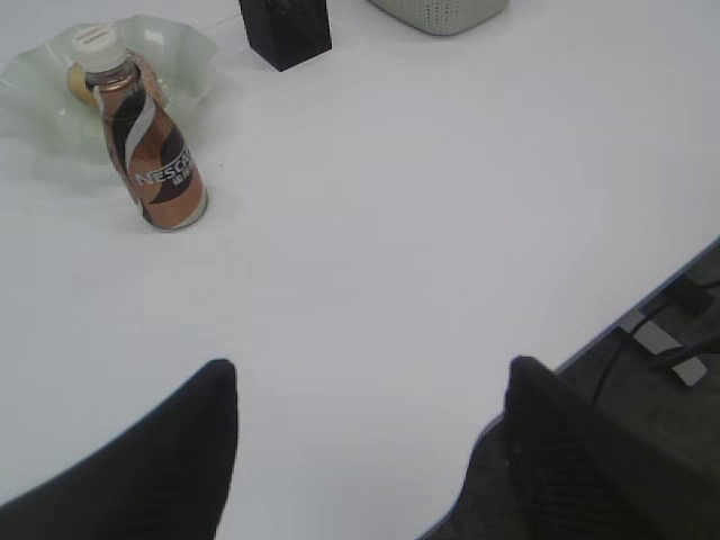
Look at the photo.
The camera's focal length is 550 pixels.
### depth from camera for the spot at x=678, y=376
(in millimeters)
1267 mm.

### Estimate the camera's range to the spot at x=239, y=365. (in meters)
Its depth is about 0.392 m.

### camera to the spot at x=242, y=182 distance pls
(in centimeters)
Its depth is about 51.1 cm.

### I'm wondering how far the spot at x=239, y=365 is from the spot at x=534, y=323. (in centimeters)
Estimated: 21.3 cm.

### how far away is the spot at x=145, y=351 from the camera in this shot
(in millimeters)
The spot at x=145, y=351 sits about 404 mm away.

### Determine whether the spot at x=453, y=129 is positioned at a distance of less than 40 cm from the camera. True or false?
False

